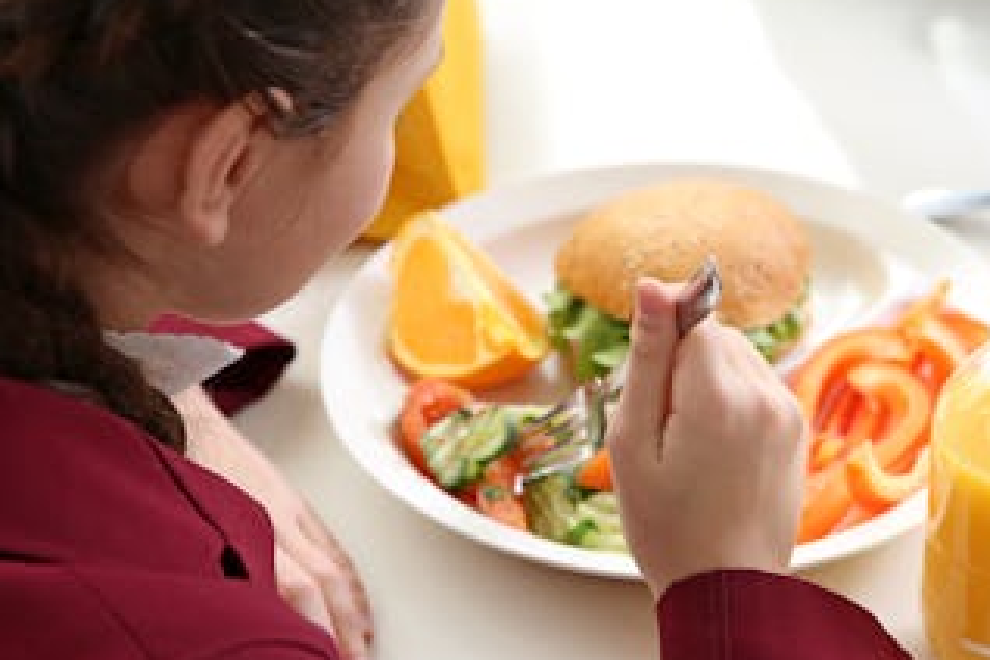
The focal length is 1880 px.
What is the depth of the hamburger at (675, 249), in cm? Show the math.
Endpoints: (554, 278), (810, 278)
Physical size ≈ 14.8 cm
Apparent size = 810 - 554 = 256 px
Distance = focal length × physical size / apparent size = 1880 × 14.8 / 256 = 108.7 cm
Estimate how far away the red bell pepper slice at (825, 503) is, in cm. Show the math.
Endpoints: (836, 462), (823, 538)
Physical size ≈ 3.9 cm
Apparent size = √((836 - 823)² + (538 - 462)²) = 77 px
Distance = focal length × physical size / apparent size = 1880 × 3.9 / 77 = 95.2 cm
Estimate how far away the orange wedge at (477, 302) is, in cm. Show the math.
Endpoints: (438, 214), (438, 380)
Physical size ≈ 9.7 cm
Apparent size = 380 - 214 = 166 px
Distance = focal length × physical size / apparent size = 1880 × 9.7 / 166 = 109.9 cm
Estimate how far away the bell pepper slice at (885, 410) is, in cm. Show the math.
Endpoints: (889, 364), (889, 471)
Physical size ≈ 5.8 cm
Apparent size = 471 - 364 = 107 px
Distance = focal length × physical size / apparent size = 1880 × 5.8 / 107 = 101.9 cm
